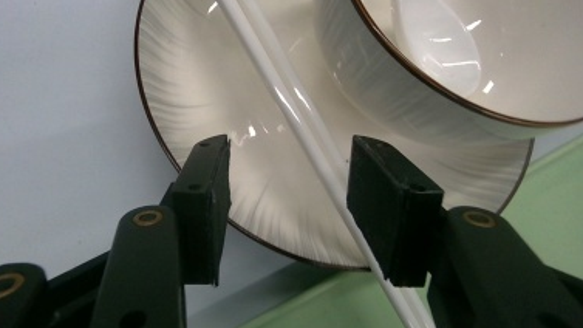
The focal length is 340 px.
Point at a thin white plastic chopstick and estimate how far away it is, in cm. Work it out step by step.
Location: (328, 161)
Edges: (311, 162), (335, 148)
Size in the image = sqrt((335 - 311)**2 + (162 - 148)**2) = 28 px
True size ~ 1.3 cm
Distance = focal length * true size / size in the image = 340 * 1.3 / 28 = 15.8 cm
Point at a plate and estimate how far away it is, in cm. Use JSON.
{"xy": [204, 93], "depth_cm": 15.3}
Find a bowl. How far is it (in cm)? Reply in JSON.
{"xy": [453, 47], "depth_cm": 15.2}
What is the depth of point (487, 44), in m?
0.148
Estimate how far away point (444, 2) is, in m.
0.155
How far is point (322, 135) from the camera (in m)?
0.155
